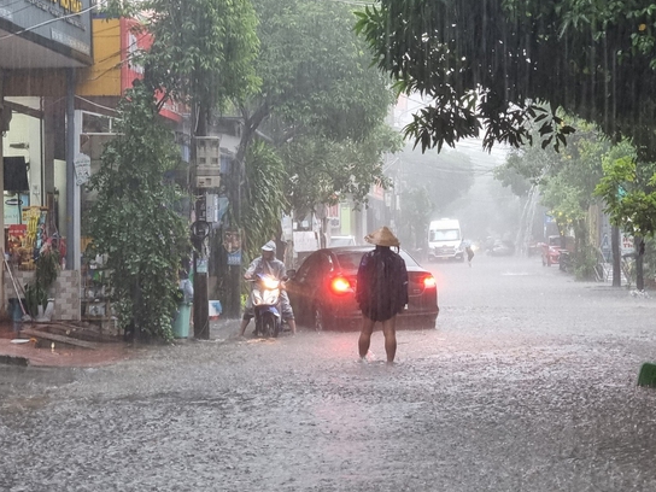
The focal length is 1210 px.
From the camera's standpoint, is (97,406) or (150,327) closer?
(97,406)

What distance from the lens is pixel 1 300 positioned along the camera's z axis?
18738 mm

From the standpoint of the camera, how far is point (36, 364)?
47.7 ft

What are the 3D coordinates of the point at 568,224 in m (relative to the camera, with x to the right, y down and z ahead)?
(11.44, -1.00, 57.36)

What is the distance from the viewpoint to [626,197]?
16441 millimetres

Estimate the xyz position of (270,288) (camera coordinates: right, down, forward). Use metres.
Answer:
(-0.91, 0.68, 19.23)

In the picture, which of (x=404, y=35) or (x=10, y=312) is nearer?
(x=404, y=35)

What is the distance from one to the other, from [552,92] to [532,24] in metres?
0.85

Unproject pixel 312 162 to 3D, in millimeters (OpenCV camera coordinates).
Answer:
(-427, -2377, 34255)

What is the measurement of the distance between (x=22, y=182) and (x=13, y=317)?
2.55m

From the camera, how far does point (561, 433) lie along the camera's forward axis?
916 centimetres

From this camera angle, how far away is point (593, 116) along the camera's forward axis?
11780 millimetres

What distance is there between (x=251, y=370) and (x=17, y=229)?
693cm

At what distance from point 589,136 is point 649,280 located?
462 cm

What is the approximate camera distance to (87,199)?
77.3 ft

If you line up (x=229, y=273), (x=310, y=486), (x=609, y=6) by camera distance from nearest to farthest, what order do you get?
(x=310, y=486)
(x=609, y=6)
(x=229, y=273)

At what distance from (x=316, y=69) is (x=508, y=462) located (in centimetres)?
2062

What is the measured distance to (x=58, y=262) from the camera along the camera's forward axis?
1869 cm

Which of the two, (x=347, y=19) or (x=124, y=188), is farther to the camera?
(x=347, y=19)

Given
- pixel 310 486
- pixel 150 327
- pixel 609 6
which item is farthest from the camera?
pixel 150 327

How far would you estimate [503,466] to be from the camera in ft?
25.9

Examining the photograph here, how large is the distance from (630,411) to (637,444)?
1.59 m

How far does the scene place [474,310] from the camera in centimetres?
2617
